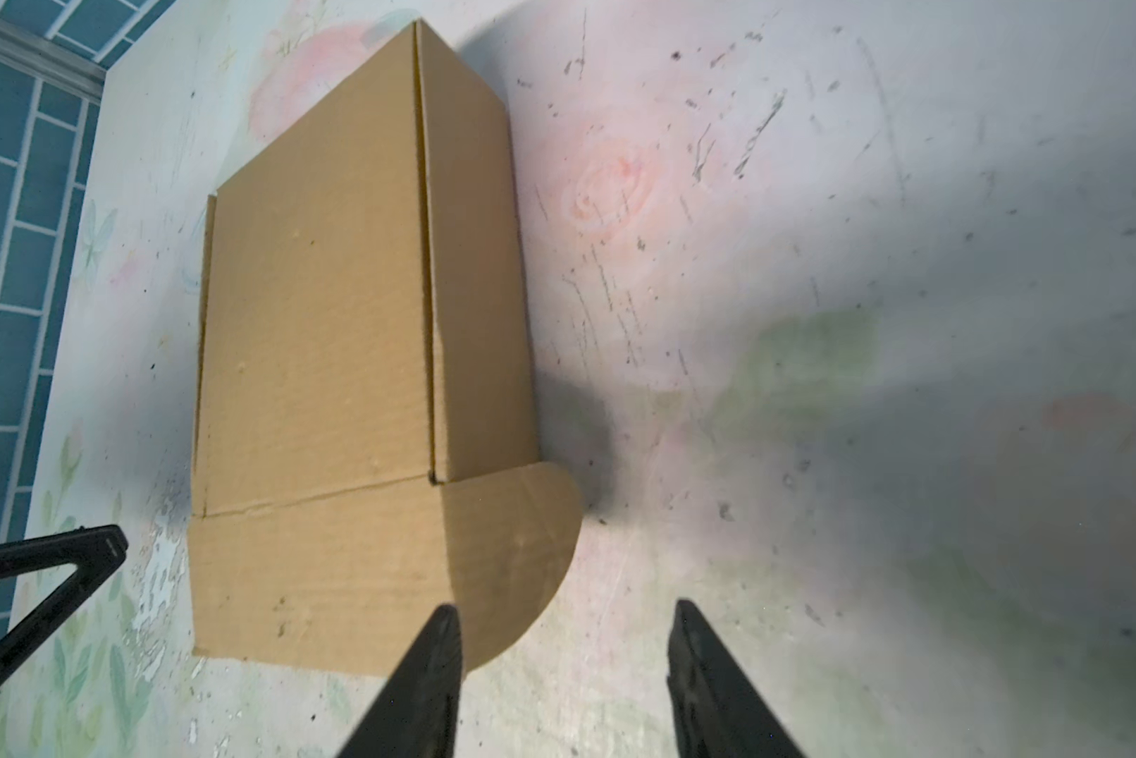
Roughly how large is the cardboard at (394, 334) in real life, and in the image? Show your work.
Physical span ≈ 19.9 cm
Endpoints: (377, 674), (410, 27)
Apparent span = √((410 − 377)² + (674 − 27)²) = 648 px
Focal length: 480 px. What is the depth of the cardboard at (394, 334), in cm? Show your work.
Depth = focal length × physical span / apparent span = 480 × 19.9 / 648 = 14.7 cm
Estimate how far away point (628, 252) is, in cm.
17.3
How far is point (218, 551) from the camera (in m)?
0.190
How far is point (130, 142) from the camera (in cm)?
49.2
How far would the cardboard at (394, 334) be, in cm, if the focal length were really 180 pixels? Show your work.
Depth = focal length × physical span / apparent span = 180 × 19.9 / 648 = 5.5 cm
